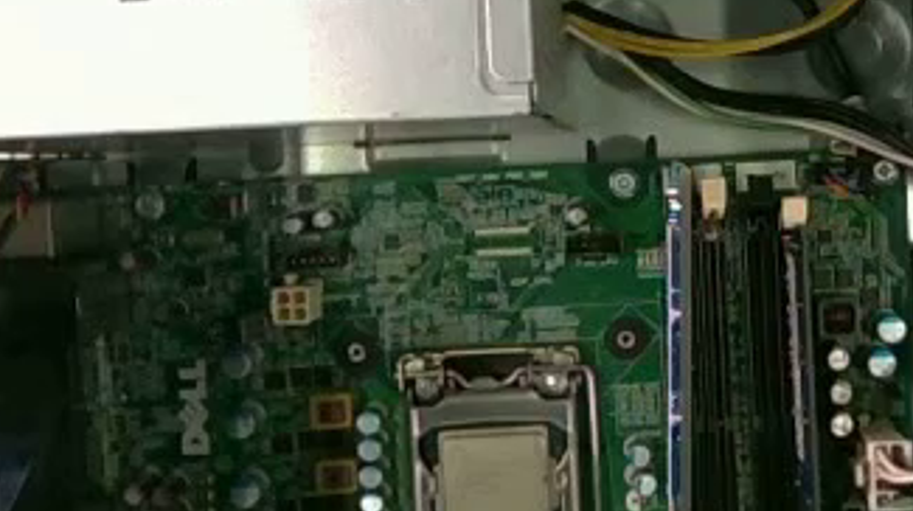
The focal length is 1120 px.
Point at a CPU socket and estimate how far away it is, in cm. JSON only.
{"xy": [501, 475], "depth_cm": 30.3}
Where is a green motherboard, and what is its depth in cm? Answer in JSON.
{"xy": [383, 436], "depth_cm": 30.8}
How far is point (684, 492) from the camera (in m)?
0.30
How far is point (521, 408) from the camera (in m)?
0.30
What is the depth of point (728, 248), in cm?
30.4
